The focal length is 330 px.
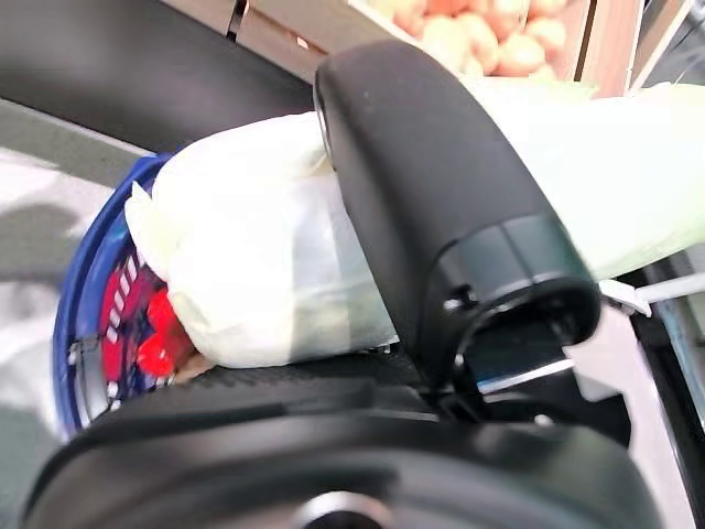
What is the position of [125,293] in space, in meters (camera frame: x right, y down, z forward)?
(-0.158, 0.026, 0.237)

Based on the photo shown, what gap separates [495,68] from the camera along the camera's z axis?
429mm

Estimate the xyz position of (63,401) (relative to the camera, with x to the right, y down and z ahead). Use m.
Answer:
(-0.149, 0.075, 0.173)

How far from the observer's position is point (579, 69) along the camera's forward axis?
1.489 feet

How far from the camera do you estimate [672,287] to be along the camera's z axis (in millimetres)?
1156

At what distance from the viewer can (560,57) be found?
0.470m

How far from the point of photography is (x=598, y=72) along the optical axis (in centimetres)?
43.1

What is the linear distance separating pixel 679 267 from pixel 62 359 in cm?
168.4

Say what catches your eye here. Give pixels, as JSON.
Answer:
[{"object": "pale stem", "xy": [252, 265]}]

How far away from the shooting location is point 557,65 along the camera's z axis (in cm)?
46.8

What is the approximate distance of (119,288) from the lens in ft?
0.763

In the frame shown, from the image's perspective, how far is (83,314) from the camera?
0.199 m
